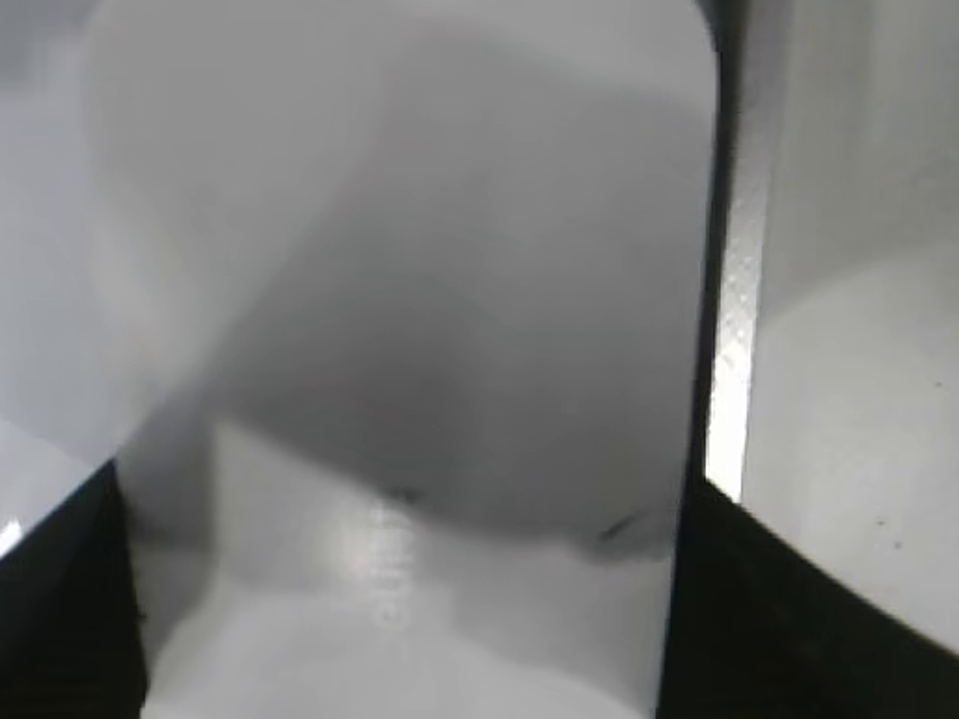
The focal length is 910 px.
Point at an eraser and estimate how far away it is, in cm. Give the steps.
Location: (408, 276)
Endpoints: (153, 359), (695, 359)
Span in the image = 695 − 153 = 542 px
Actual span ≈ 5.6 cm
Depth = focal length × actual span ÷ span in the image = 910 × 5.6 ÷ 542 = 9.4 cm
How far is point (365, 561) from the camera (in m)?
0.102
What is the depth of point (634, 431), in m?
0.095
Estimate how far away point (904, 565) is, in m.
0.148
